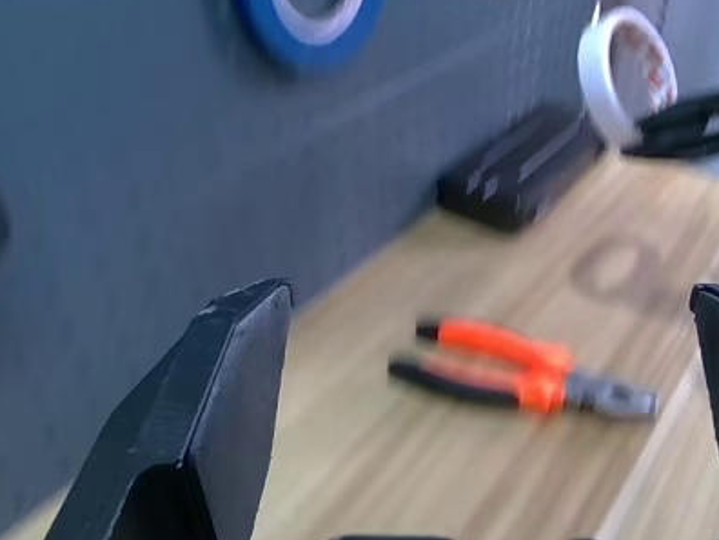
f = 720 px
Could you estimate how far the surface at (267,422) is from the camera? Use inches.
4.5 inches
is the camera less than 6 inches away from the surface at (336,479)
no
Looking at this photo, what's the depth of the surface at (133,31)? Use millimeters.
324 millimeters
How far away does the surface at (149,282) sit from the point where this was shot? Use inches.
14.8 inches
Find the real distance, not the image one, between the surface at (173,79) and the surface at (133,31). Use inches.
1.2 inches
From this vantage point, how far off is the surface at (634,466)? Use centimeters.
36.4 centimeters
